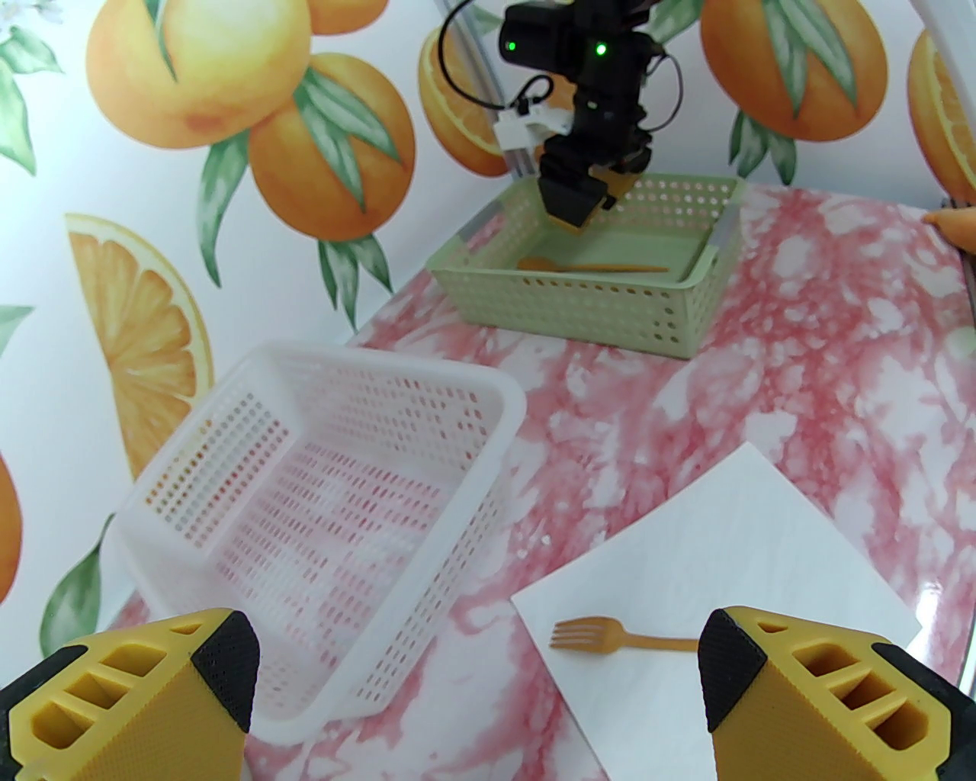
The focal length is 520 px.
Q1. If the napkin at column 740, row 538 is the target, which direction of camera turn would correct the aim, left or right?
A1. Right

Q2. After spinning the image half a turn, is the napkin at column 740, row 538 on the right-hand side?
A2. No

